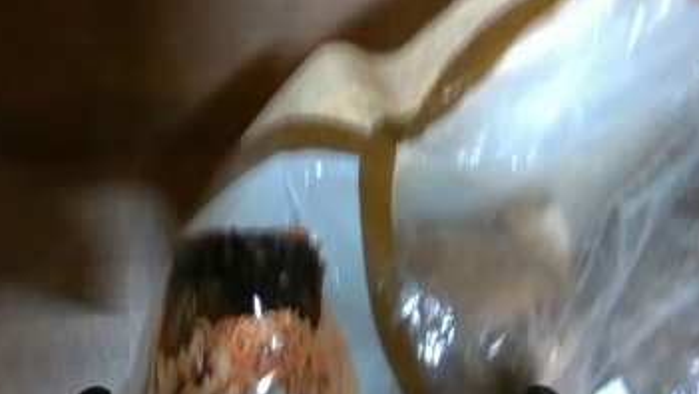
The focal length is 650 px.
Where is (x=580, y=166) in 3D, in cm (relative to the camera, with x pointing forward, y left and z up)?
(12.0, -4.1, 0.6)

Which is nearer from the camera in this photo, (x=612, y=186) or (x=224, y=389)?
(x=224, y=389)

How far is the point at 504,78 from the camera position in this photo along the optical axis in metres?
0.105

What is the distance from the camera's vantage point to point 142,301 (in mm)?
109

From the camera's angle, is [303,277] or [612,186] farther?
[612,186]

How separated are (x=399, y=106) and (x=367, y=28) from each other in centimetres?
1.3

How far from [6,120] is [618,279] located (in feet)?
0.377

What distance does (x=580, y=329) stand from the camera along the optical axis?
0.434 ft

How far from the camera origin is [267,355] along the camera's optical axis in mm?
79

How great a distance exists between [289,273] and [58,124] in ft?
0.139

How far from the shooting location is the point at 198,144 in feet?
0.328

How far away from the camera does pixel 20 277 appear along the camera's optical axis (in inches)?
3.97

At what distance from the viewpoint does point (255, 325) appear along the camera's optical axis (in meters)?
0.079

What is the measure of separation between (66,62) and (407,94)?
2.02 inches

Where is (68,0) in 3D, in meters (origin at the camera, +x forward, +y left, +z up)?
(0.087, 0.039, 0.027)

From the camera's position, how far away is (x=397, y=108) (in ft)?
0.336

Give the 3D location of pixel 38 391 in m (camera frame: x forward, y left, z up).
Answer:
(0.110, 0.055, -0.034)

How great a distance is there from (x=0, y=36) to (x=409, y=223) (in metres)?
0.066

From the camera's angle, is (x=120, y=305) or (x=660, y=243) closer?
(x=120, y=305)

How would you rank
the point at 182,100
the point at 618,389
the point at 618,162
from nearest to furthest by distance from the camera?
the point at 182,100
the point at 618,162
the point at 618,389

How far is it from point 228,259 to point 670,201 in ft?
0.303

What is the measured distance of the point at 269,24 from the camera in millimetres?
95

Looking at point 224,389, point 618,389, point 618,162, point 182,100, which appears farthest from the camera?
point 618,389
